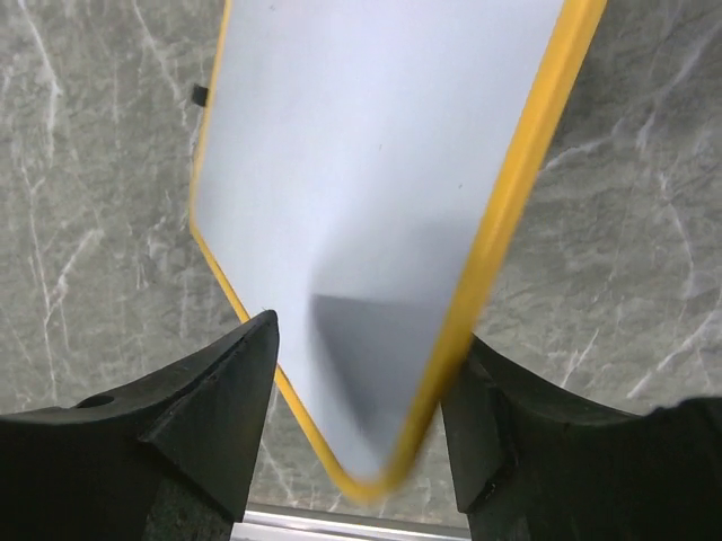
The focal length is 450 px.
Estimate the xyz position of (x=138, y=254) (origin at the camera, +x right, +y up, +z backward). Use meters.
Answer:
(-0.219, 0.013, -0.416)

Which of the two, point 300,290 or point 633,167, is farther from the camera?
point 633,167

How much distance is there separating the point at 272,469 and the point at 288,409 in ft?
0.263

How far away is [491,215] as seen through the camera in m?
0.101

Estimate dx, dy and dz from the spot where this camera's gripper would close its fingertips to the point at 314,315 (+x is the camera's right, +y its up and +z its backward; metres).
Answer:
(-0.014, 0.002, -0.009)

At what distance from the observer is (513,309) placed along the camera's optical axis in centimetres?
32.4

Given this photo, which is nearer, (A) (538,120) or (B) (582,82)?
(A) (538,120)

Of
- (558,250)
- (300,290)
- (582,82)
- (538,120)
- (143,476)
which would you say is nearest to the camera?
(143,476)

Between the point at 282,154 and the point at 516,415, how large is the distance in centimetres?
14.4

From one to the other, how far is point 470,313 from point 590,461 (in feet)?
0.201

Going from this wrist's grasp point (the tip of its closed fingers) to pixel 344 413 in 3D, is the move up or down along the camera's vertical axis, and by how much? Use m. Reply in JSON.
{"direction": "down", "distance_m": 0.028}

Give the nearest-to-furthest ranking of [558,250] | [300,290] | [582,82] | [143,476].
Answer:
[143,476] < [300,290] < [582,82] < [558,250]

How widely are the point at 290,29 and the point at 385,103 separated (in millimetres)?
78

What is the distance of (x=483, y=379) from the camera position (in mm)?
89

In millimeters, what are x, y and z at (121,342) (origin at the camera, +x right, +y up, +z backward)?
(-260, -77, -459)

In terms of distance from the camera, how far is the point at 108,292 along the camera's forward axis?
44.3 cm

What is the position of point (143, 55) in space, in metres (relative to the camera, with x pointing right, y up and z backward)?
(-0.182, 0.171, -0.352)

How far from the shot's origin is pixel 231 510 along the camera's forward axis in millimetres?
102

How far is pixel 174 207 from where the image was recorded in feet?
1.272

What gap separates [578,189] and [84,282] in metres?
0.463

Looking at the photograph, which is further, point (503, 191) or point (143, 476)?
point (503, 191)

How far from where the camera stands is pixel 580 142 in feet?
0.917

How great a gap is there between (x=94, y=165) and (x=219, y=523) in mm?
404

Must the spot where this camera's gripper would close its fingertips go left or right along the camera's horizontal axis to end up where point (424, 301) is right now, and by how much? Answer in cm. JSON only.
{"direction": "right", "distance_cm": 2.0}

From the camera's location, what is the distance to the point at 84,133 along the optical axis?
15.46 inches

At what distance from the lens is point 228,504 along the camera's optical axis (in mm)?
100

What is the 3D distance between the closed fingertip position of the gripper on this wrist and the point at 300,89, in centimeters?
9.3
